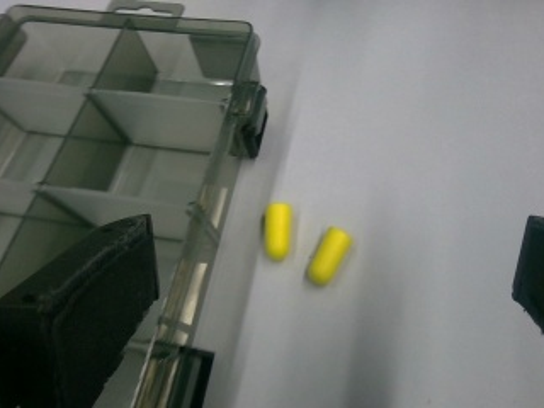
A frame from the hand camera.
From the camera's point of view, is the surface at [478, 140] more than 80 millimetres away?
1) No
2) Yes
2)
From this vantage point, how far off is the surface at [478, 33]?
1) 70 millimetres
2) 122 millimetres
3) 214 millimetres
3)
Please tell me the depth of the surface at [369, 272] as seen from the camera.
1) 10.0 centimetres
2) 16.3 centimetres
2)
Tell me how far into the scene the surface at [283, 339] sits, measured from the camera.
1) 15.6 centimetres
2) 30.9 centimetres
1)
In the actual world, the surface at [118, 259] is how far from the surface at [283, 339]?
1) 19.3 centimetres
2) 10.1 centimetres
2)
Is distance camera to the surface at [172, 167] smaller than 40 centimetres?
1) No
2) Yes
2)
